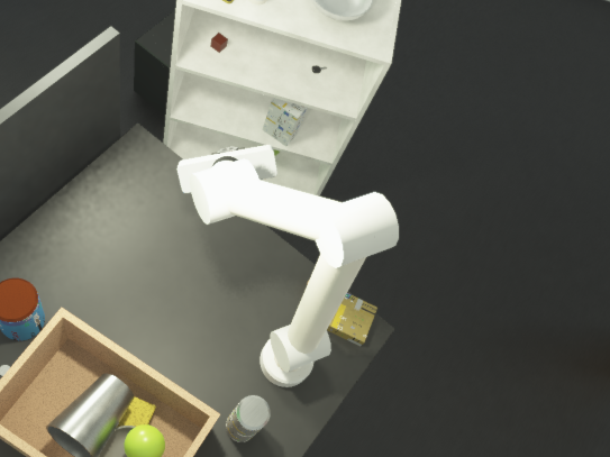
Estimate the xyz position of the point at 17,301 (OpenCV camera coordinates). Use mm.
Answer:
(-451, 114, 1056)

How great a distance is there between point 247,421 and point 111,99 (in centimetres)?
69.3

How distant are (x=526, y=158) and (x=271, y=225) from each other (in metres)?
2.155

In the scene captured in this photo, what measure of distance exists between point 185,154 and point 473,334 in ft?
3.906

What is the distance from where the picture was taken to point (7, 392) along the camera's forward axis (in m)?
1.018

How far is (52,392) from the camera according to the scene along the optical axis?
1111 mm

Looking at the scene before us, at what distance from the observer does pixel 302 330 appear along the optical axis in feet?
3.364

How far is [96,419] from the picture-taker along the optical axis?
0.996 meters

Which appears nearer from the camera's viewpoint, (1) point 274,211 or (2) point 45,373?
(1) point 274,211

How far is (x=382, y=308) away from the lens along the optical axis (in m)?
2.360

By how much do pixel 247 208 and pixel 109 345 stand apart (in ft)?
1.160

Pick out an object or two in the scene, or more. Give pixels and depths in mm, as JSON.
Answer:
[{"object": "cup", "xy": [91, 418], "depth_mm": 993}, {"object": "can", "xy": [17, 309], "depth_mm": 1051}]

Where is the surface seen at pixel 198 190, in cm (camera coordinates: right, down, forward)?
(-14.3, -5.1, 91.4)

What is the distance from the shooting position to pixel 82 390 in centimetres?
112.4

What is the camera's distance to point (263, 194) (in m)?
0.869

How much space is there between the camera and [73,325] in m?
1.056
